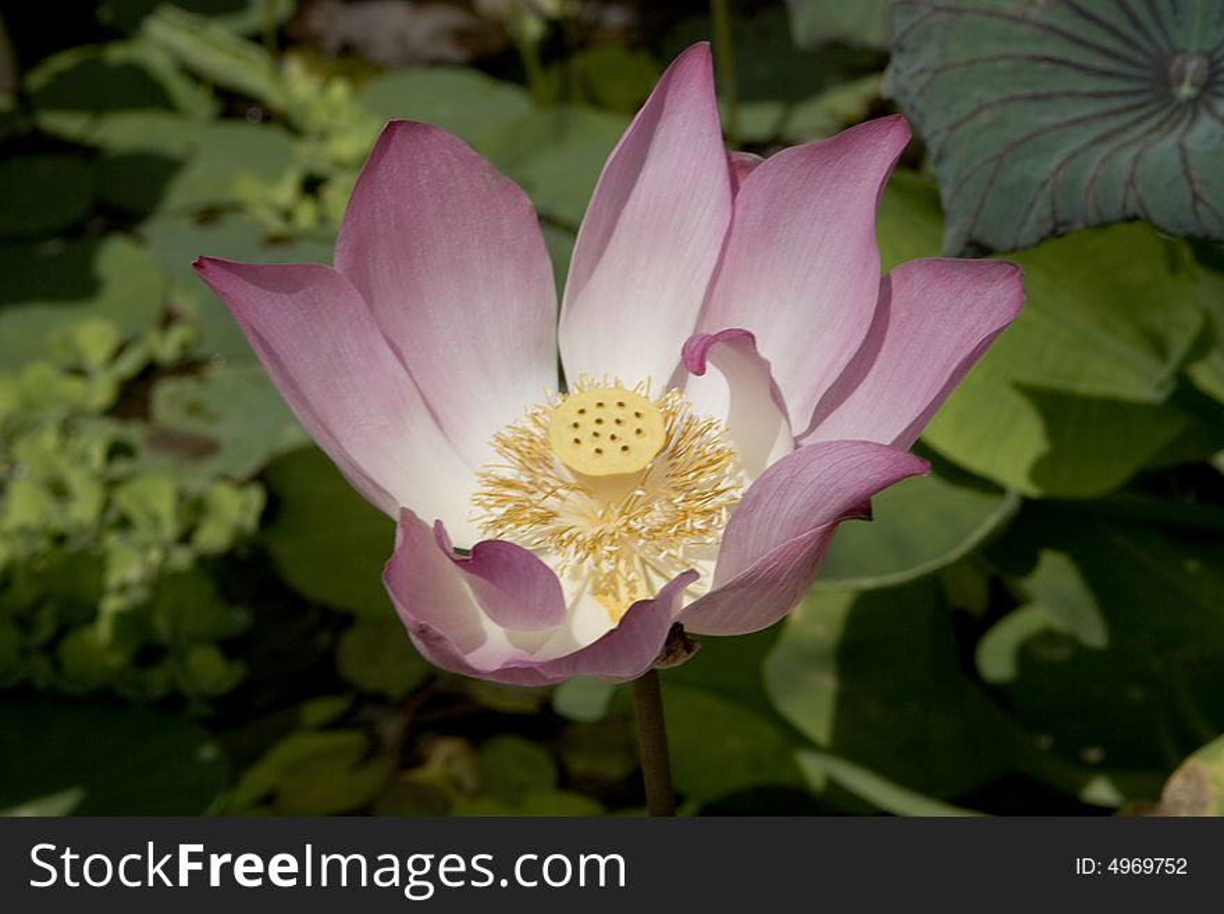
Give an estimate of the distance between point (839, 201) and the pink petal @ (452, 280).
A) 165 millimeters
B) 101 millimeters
B) 101 millimeters

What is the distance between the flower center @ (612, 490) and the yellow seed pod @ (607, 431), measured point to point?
18 millimeters

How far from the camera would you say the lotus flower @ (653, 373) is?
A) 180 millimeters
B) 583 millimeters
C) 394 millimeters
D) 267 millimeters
B) 583 millimeters

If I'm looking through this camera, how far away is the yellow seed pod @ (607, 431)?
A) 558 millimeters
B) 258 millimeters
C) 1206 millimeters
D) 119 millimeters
A) 558 millimeters

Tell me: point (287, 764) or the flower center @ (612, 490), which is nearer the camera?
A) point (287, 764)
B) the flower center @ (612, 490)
B) the flower center @ (612, 490)

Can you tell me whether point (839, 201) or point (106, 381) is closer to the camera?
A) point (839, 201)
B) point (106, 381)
A) point (839, 201)

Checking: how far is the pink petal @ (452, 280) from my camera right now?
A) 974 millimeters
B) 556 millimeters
B) 556 millimeters

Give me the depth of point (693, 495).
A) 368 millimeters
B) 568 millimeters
B) 568 millimeters

